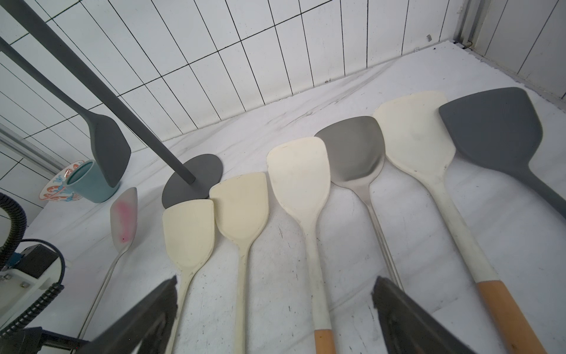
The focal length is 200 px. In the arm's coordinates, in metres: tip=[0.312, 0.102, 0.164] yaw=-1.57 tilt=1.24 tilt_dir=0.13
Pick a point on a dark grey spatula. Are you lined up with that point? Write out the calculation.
Dark grey spatula: at (492, 123)
Where the gripper would land if it went straight down: (322, 332)
Error right in the picture ~ 0.229 m
Error up in the picture ~ 0.176 m
Picture right, in the arm's axes = (cos(yaw), sin(yaw)) = (cos(-1.57), sin(-1.57)) = (0.001, -1.000)
Picture up, in the arm's axes = (-sin(yaw), cos(yaw)) = (1.000, 0.001)
Move = error right * picture right + error up * picture up = 0.229 * (0.001, -1.000) + 0.176 * (1.000, 0.001) = (0.176, -0.229) m
Goal = tip + move = (0.312, 0.102) + (0.176, -0.229) = (0.488, -0.127) m
Length of the move = sqrt(0.176**2 + (-0.229)**2) = 0.289 m
Lined up (within 0.02 m)? 0.289 >= 0.02, so no
